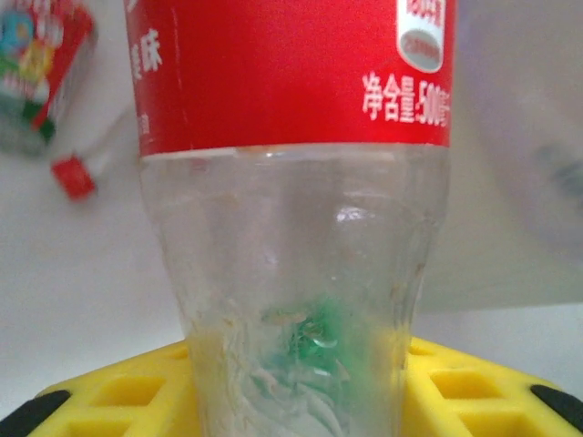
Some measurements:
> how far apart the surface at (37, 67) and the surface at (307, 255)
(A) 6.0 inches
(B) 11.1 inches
B
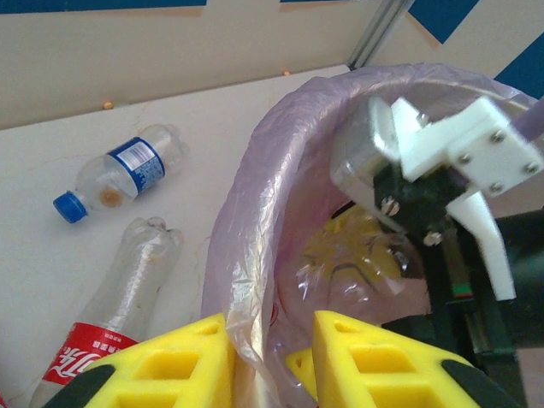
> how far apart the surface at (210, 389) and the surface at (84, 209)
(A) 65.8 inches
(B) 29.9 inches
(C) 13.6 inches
C
